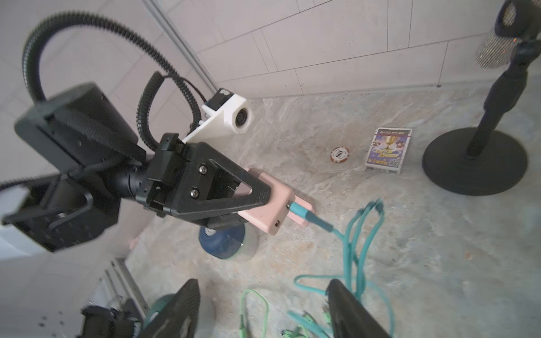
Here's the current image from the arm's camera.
At what distance from the camera does point <413, 199> appear? Measure in meters.
Answer: Approximately 0.327 metres.
I want to know how far point <467, 56> is from the camera. Measure in meters.
Answer: Approximately 0.348 metres.
Measure point <467, 56> to point <427, 96>, straight line. Measure in meters.
Answer: Approximately 0.075 metres.
